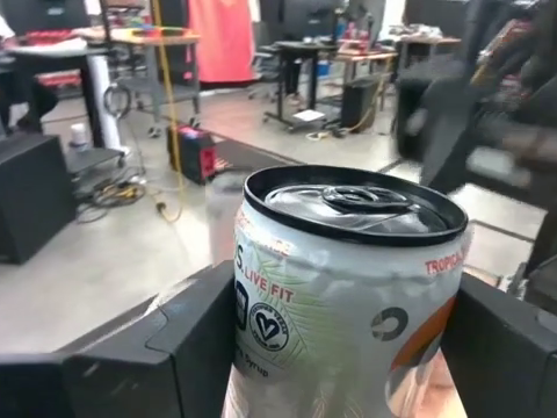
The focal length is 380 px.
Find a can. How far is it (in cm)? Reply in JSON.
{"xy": [353, 239], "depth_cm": 6.9}
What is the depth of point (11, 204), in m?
1.928
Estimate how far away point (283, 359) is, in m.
0.080
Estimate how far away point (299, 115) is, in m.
4.734
